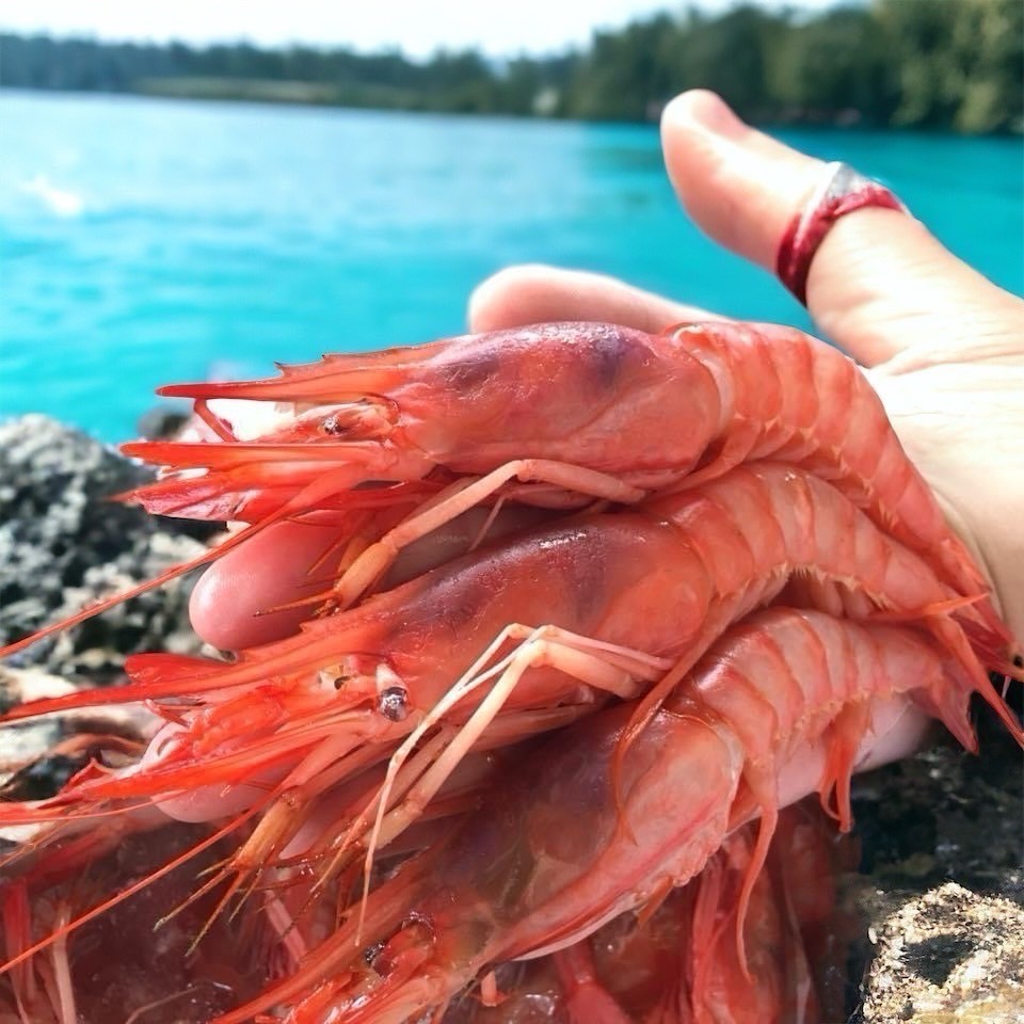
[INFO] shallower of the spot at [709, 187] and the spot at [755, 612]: The spot at [755, 612]
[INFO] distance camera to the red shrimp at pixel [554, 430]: 276 millimeters
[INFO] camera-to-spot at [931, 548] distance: 325 millimeters
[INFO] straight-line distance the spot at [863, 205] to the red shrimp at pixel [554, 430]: 157 millimeters
